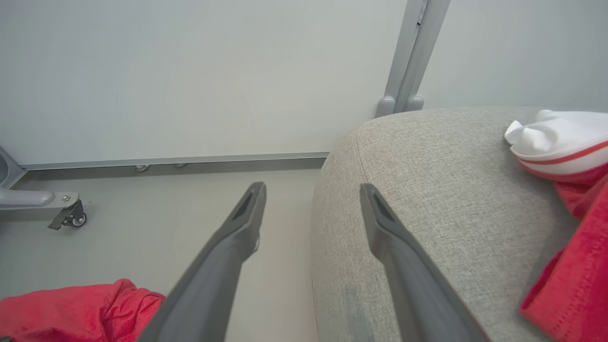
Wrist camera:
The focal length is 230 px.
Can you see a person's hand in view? No, none in view.
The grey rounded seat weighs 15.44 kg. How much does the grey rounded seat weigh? 15.44 kg
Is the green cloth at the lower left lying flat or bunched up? The cloth at the lower left is red, not green, and it is bunched up.
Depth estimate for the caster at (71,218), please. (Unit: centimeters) Around 51 cm
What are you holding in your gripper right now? I'm not holding anything; the space between my fingers is empty.
